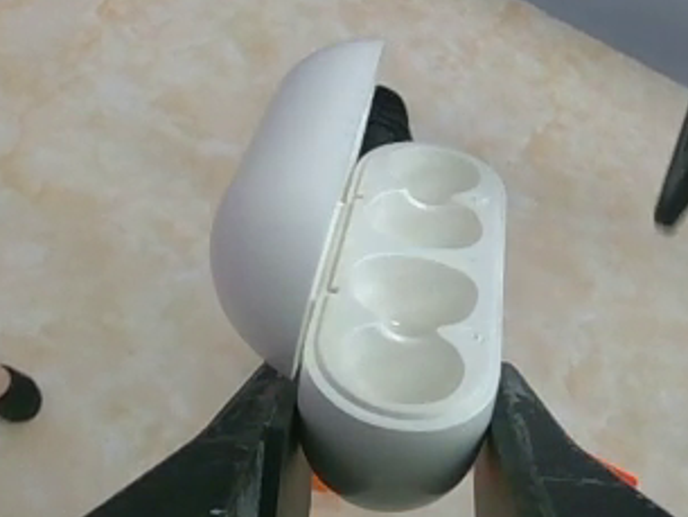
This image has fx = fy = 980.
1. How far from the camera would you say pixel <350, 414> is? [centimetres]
Estimated at 10.9 centimetres.
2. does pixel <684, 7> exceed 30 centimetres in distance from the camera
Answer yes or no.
Yes.
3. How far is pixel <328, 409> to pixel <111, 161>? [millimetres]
About 446 millimetres apart.
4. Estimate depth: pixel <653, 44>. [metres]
That's 0.784 metres.
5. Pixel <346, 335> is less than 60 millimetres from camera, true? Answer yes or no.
No.
